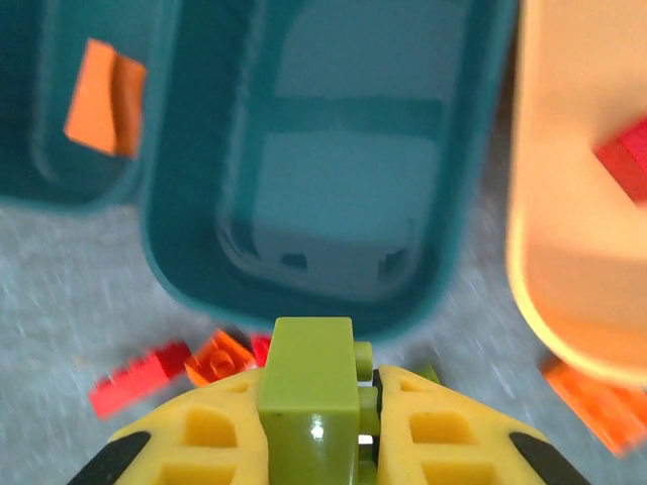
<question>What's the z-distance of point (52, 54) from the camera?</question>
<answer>11.5 inches, roughly.</answer>
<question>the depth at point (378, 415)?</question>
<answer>Around 2.8 inches.</answer>
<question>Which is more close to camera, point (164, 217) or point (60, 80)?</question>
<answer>The nearer one is point (164, 217).</answer>
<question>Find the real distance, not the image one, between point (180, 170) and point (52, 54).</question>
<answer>About 6.8 inches.</answer>
